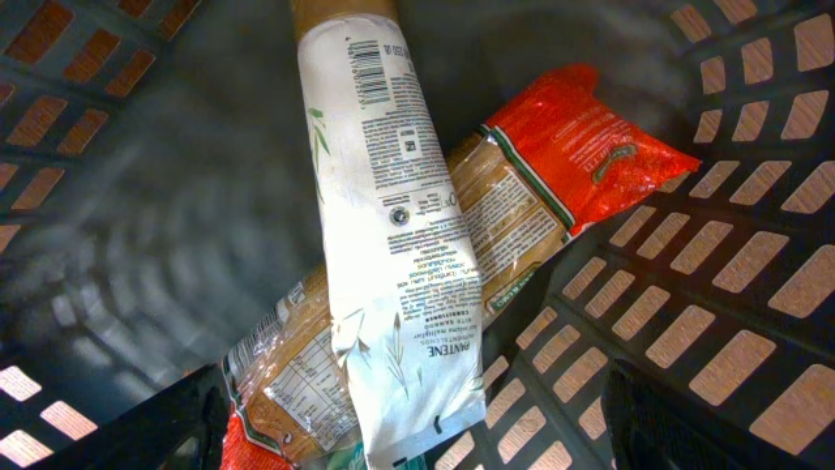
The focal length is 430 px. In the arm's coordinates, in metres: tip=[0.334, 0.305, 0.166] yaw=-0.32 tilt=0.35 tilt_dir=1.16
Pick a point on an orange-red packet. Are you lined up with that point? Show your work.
Orange-red packet: at (548, 170)
Where the gripper would land: (410, 293)
Offset right in the picture: about 0.062 m
Offset up in the picture: about 0.052 m
Picture right, in the arm's axes = (cos(yaw), sin(yaw)) = (cos(-0.32), sin(-0.32)) = (0.949, -0.315)
Picture up, in the arm's axes = (-sin(yaw), cos(yaw)) = (0.315, 0.949)
Move = offset right * picture right + offset up * picture up = 0.062 * (0.949, -0.315) + 0.052 * (0.315, 0.949) = (0.075, 0.030) m
Target = tip + move = (0.334, 0.305) + (0.075, 0.030) = (0.409, 0.335) m
Length of the move = sqrt(0.075^2 + 0.030^2) = 0.081 m
Lined up (within 0.02 m)? 0.081 >= 0.02, so no
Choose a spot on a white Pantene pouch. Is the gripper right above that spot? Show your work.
White Pantene pouch: at (392, 248)
Where the gripper would land: (410, 293)
Offset right in the picture: about -0.008 m
Offset up in the picture: about 0.018 m
Picture right, in the arm's axes = (cos(yaw), sin(yaw)) = (cos(-0.32), sin(-0.32)) = (0.949, -0.315)
Picture up, in the arm's axes = (-sin(yaw), cos(yaw)) = (0.315, 0.949)
Move = offset right * picture right + offset up * picture up = -0.008 * (0.949, -0.315) + 0.018 * (0.315, 0.949) = (-0.002, 0.020) m
Target = tip + move = (0.334, 0.305) + (-0.002, 0.020) = (0.332, 0.325) m
Length of the move = sqrt((-0.002)^2 + 0.020^2) = 0.02010 m
Lined up (within 0.02 m)? 0.02010 >= 0.02, so no
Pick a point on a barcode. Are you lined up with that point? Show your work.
Barcode: at (369, 65)
Where the gripper would land: (410, 293)
Offset right in the picture: about -0.017 m
Offset up in the picture: about 0.093 m
Picture right, in the arm's axes = (cos(yaw), sin(yaw)) = (cos(-0.32), sin(-0.32)) = (0.949, -0.315)
Picture up, in the arm's axes = (-sin(yaw), cos(yaw)) = (0.315, 0.949)
Move = offset right * picture right + offset up * picture up = -0.017 * (0.949, -0.315) + 0.093 * (0.315, 0.949) = (0.013, 0.094) m
Target = tip + move = (0.334, 0.305) + (0.013, 0.094) = (0.347, 0.399) m
Length of the move = sqrt(0.013^2 + 0.094^2) = 0.095 m
Lined up (within 0.02 m)? 0.095 >= 0.02, so no
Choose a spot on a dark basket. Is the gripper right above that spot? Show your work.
Dark basket: at (731, 327)
Where the gripper would land: (410, 293)
Offset right in the picture: about 0.107 m
Offset up in the picture: about -0.001 m
Picture right, in the arm's axes = (cos(yaw), sin(yaw)) = (cos(-0.32), sin(-0.32)) = (0.949, -0.315)
Picture up, in the arm's axes = (-sin(yaw), cos(yaw)) = (0.315, 0.949)
Move = offset right * picture right + offset up * picture up = 0.107 * (0.949, -0.315) + (-0.001) * (0.315, 0.949) = (0.101, -0.035) m
Target = tip + move = (0.334, 0.305) + (0.101, -0.035) = (0.435, 0.270) m
Length of the move = sqrt(0.101^2 + (-0.035)^2) = 0.107 m
Lined up (within 0.02 m)? 0.107 >= 0.02, so no
